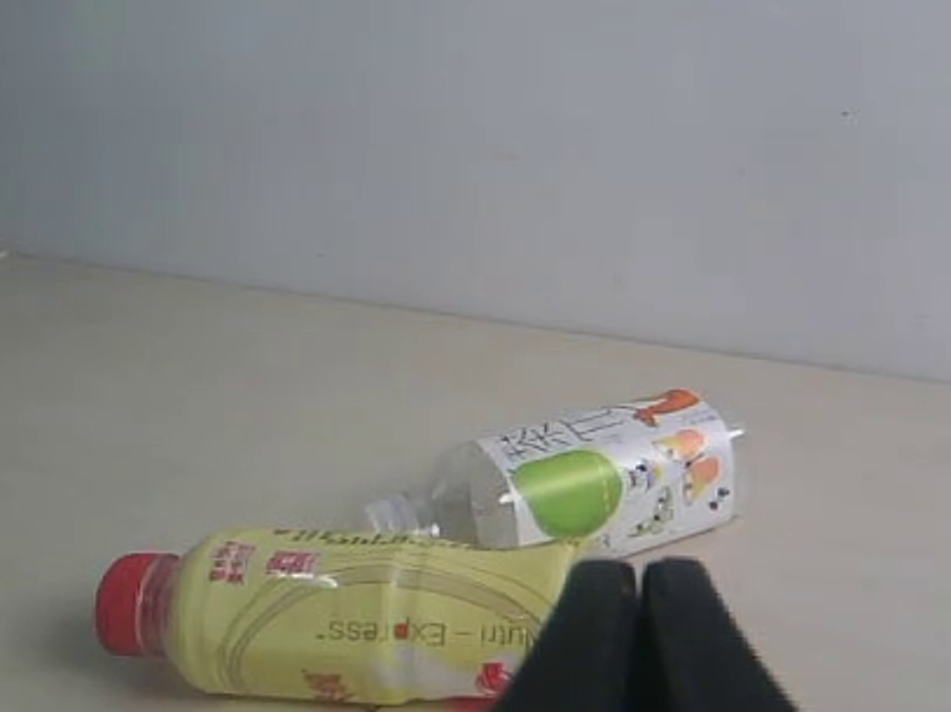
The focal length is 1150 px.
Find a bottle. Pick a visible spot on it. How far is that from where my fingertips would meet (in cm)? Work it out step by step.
Where the fingertips would meet: at (627, 629), depth ~ 12.0 cm
Bottle: at (269, 612), depth ~ 43.5 cm
Forward = object depth - fingertip depth = 43.5 - 12.0 = 31.5 cm
Right of the fingertips ~ -13.6 cm
Down from the fingertips ~ 7.7 cm
Total distance = sqrt(forward**2 + right**2 + down**2) = sqrt(31.5**2 + (-13.6)**2 + 7.7**2) = 35.2 cm
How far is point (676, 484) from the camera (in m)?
0.53
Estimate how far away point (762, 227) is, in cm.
73.1
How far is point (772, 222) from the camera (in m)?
0.73
